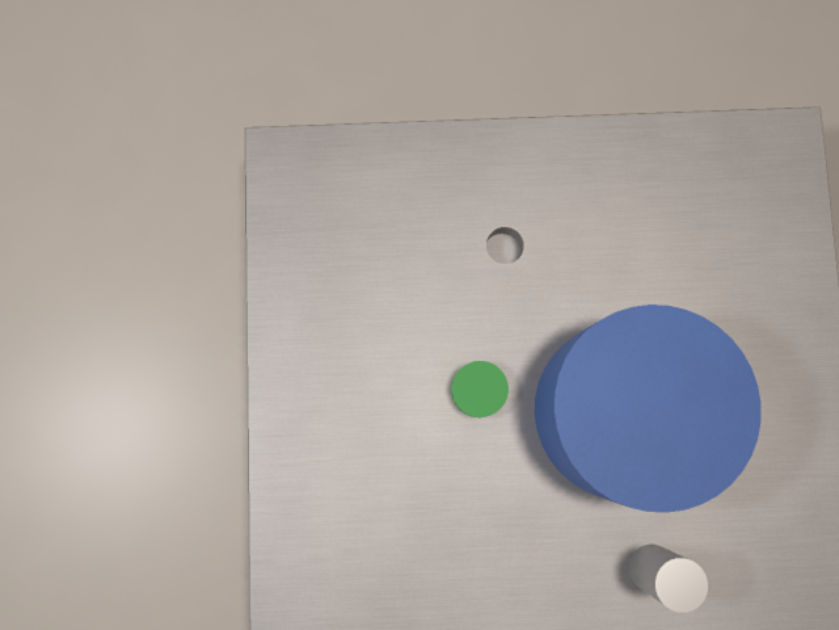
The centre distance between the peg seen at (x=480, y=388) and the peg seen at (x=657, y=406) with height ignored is 4.5 cm.
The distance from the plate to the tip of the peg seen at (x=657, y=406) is 4.0 cm.
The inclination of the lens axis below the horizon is 82 deg.
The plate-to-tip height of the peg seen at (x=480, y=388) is 0.7 cm.
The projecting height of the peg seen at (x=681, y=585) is 2.9 cm.
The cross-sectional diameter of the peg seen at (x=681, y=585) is 1.4 cm.
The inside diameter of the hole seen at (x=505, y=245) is 1.2 cm.
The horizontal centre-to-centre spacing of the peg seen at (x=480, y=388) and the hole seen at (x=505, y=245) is 4.7 cm.
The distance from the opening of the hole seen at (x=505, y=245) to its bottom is 1.0 cm.
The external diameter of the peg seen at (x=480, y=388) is 1.7 cm.
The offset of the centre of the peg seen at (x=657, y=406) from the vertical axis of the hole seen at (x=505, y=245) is 6.3 cm.
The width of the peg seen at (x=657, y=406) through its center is 5.5 cm.
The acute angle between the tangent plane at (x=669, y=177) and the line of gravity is 90 deg.
